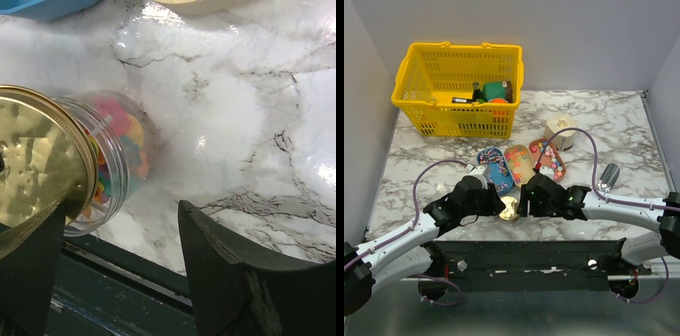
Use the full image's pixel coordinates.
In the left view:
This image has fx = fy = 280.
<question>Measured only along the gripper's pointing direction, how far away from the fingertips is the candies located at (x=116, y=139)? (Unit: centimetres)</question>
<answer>3.0 centimetres from the fingertips.</answer>
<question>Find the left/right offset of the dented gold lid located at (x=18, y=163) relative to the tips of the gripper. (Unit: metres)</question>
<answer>Maybe 0.051 metres to the left.</answer>
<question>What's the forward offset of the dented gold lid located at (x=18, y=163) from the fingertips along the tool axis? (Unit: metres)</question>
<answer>That'd be 0.012 metres.</answer>
